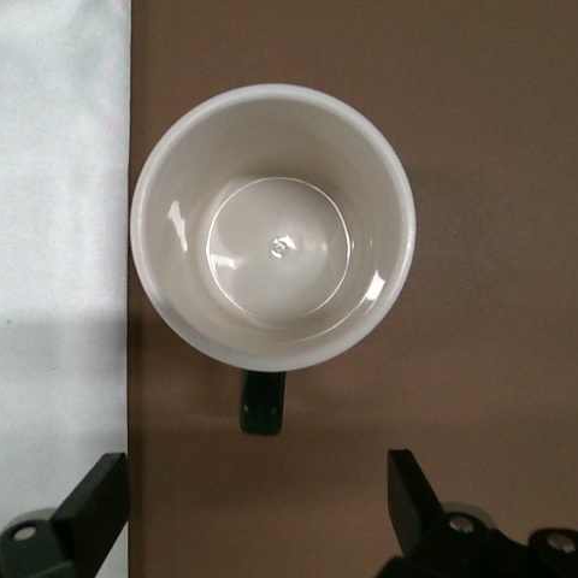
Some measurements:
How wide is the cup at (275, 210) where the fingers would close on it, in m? About 0.096 metres.
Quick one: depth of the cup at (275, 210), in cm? About 23.7 centimetres.
